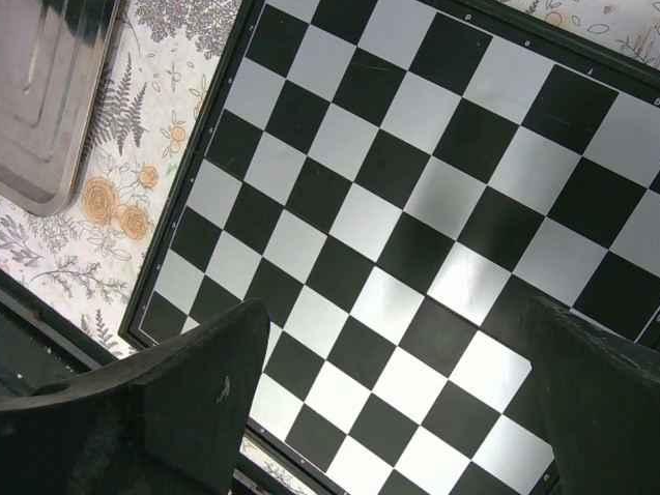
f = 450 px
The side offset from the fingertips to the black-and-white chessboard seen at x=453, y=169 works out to 3.2 cm right.
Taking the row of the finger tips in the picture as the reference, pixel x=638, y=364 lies below it.
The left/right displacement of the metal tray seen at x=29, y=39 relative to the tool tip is 31.1 cm left.
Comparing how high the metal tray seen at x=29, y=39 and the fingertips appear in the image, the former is higher.
